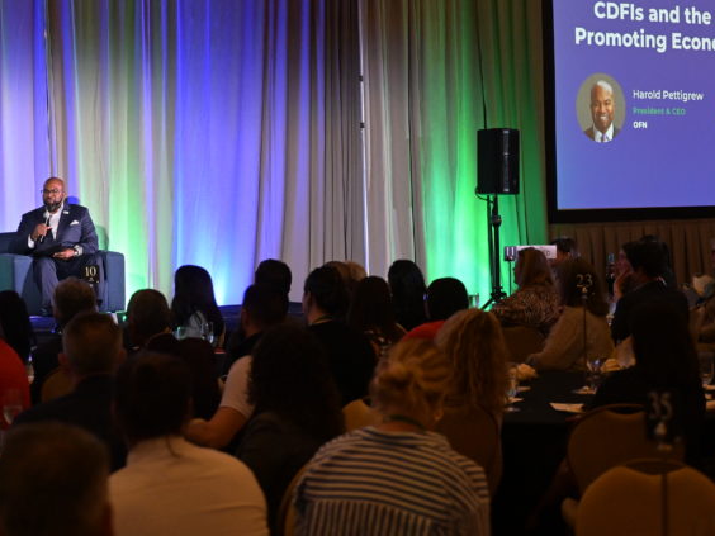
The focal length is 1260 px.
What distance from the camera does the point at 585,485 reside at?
4069mm

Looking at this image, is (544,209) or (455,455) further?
(544,209)

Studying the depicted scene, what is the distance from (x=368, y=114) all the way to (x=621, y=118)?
2.58 meters

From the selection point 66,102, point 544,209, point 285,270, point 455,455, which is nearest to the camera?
point 455,455

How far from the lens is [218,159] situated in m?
10.4

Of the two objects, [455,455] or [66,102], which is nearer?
[455,455]

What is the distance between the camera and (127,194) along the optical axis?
1007 centimetres

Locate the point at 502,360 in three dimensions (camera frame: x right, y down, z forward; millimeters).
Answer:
(461, 294, 4097)

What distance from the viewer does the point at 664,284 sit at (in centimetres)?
670

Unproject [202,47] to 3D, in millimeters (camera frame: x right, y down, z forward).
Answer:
(-1280, -1822, 10294)

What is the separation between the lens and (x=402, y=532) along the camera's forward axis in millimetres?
2562

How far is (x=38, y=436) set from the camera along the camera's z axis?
181 cm

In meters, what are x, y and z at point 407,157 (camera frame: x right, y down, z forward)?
(0.43, -0.95, 10.91)

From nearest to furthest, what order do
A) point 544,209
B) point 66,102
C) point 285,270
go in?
1. point 285,270
2. point 66,102
3. point 544,209

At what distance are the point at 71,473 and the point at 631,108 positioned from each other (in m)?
10.7

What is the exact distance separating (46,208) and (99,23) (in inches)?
63.3

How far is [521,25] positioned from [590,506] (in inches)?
347

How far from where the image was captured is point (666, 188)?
12109mm

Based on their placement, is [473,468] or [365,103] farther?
[365,103]

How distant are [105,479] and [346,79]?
9.33m

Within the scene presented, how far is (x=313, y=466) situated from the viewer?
8.84 feet

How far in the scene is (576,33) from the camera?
458 inches

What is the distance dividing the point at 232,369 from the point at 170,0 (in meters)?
6.57
